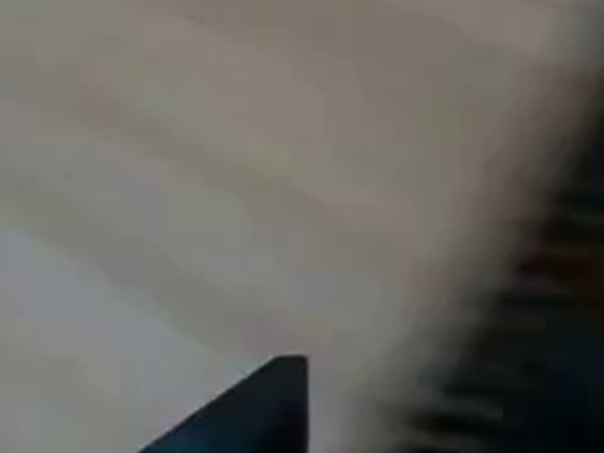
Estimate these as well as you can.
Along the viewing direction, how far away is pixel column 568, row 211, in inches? Maybe 7.0 in.
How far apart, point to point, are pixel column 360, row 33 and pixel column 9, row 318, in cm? 10.0 cm
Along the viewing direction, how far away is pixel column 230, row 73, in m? That's 0.200 m.
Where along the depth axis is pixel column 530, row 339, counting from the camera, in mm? Roughly 173 mm from the viewpoint.
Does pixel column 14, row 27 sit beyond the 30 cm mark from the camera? no
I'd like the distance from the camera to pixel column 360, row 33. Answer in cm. Roughly 19.7 cm from the viewpoint.
